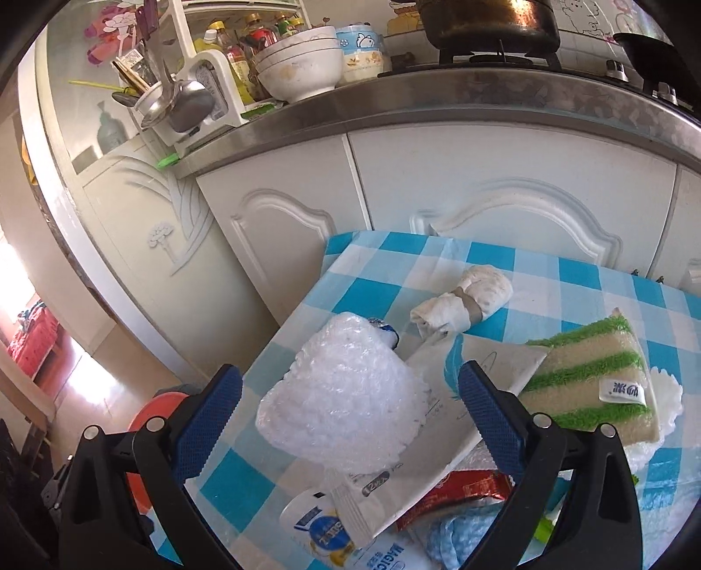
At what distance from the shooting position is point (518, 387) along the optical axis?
0.111 metres

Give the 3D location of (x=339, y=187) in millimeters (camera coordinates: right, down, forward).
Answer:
(-18, -142, 354)

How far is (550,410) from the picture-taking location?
9.4 centimetres

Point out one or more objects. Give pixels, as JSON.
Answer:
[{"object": "bubble wrap", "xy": [345, 394]}]

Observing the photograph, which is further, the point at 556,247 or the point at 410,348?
the point at 556,247

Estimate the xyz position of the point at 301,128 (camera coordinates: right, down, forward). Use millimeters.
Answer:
(-63, -199, 286)

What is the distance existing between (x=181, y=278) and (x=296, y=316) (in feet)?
1.603

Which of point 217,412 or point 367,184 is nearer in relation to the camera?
point 217,412

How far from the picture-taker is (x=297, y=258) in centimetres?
51.6

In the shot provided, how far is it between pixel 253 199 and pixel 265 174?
7.3 centimetres

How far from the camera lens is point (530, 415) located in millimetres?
68

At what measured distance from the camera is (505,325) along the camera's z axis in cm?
21.4

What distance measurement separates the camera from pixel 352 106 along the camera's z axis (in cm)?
23.9

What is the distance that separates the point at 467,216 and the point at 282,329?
250 millimetres

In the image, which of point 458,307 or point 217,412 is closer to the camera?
point 217,412

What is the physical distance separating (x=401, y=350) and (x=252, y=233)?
1.422 ft

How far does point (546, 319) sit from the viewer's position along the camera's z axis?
0.670 feet

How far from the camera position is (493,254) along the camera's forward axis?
284 millimetres
